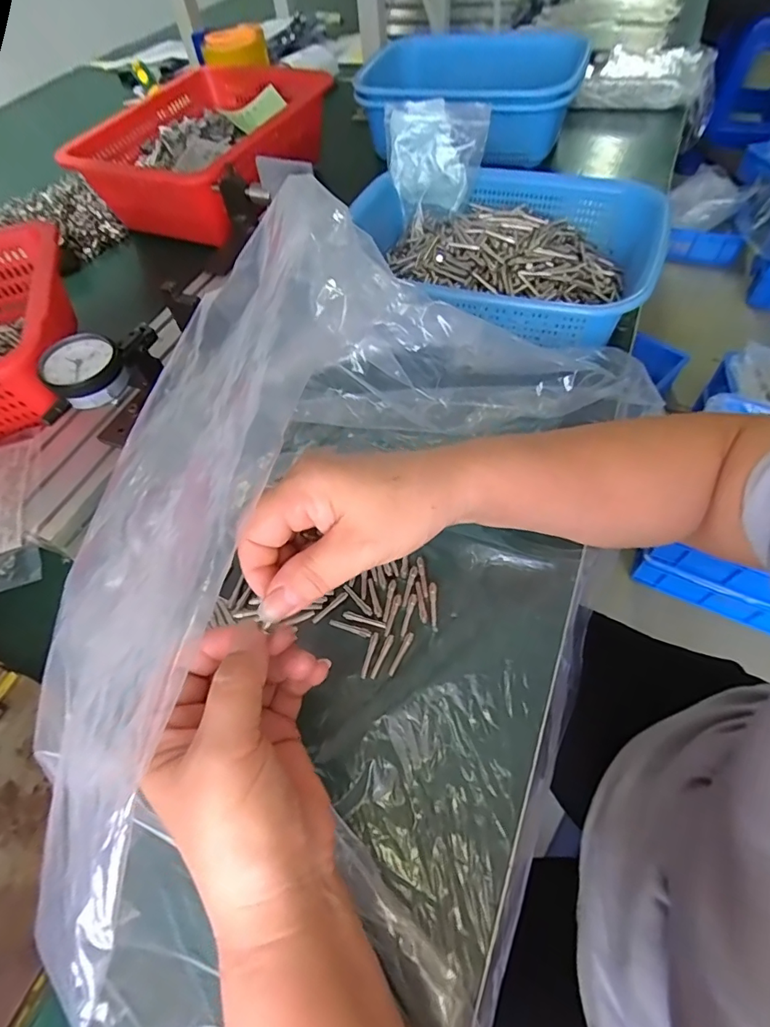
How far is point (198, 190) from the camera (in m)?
0.60
